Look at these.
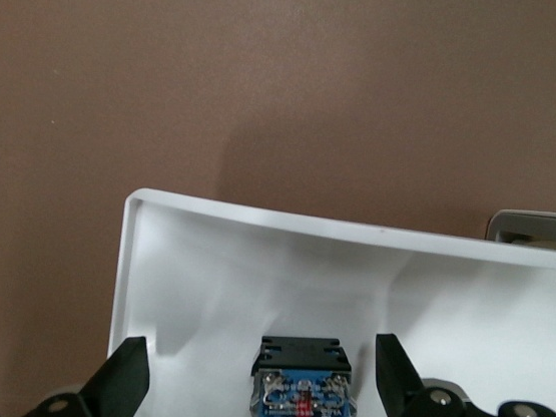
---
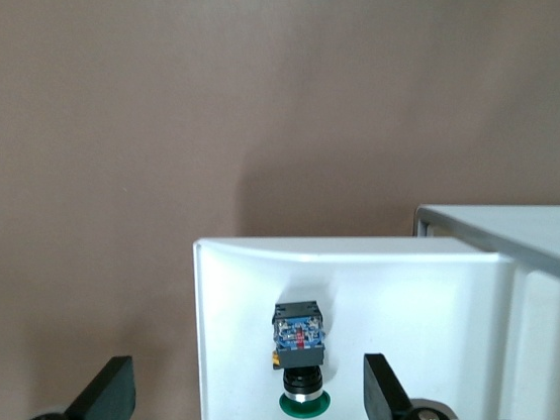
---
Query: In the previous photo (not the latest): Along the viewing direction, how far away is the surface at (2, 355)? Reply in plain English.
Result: The range from the camera to the surface at (2, 355) is 24.0 cm.
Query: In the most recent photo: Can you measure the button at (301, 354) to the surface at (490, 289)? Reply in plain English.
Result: The actual distance between the button at (301, 354) and the surface at (490, 289) is close to 15.2 cm.
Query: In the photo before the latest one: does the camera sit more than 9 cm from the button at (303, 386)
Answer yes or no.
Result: Yes.
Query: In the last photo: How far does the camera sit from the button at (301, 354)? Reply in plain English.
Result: The button at (301, 354) lies at roughly 27.8 cm from the camera.
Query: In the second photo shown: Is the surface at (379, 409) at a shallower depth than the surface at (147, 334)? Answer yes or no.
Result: Yes.
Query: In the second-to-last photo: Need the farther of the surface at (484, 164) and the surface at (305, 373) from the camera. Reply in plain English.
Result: As for the surface at (484, 164) and the surface at (305, 373), the farther away is the surface at (484, 164).
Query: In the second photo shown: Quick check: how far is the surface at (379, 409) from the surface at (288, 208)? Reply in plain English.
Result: The distance separating the surface at (379, 409) and the surface at (288, 208) is roughly 25.5 cm.
